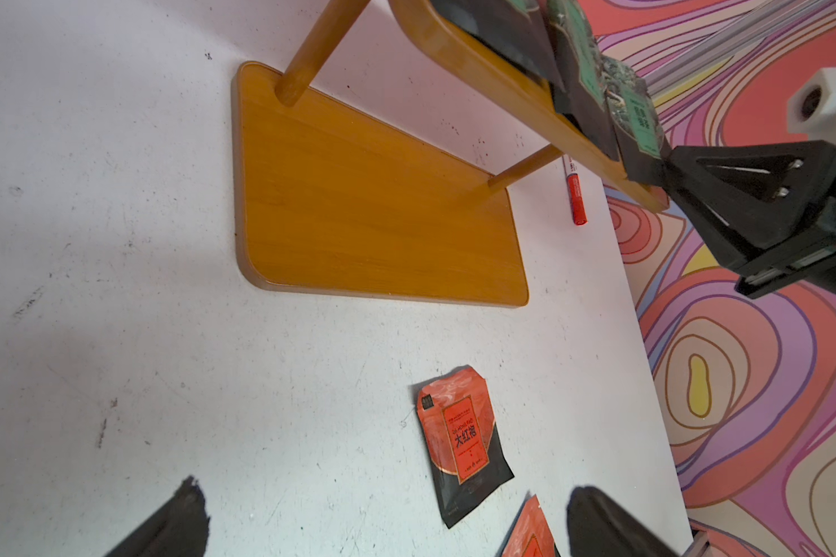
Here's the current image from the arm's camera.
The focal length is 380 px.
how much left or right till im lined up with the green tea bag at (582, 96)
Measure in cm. 9.4 right
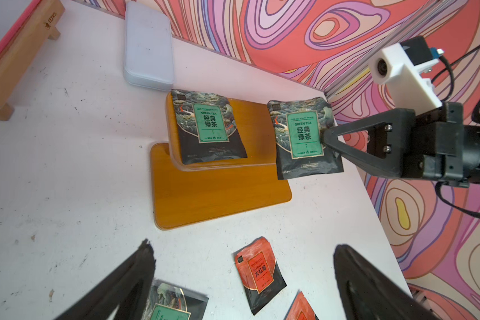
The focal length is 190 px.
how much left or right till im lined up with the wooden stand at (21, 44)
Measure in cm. 27.9 left
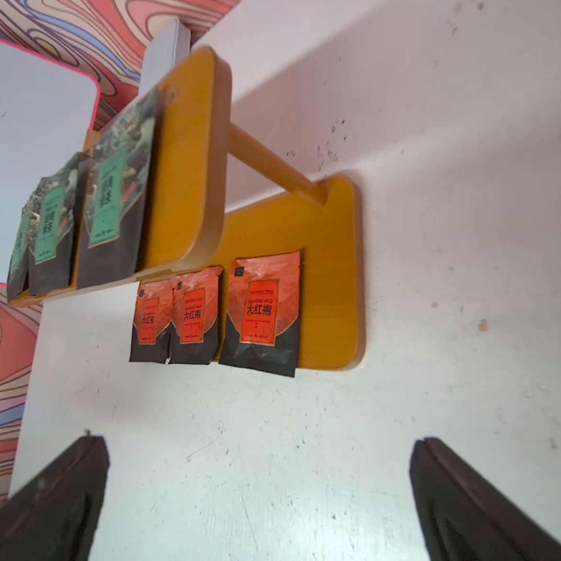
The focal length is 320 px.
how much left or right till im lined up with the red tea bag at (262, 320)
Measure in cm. 0.4 left
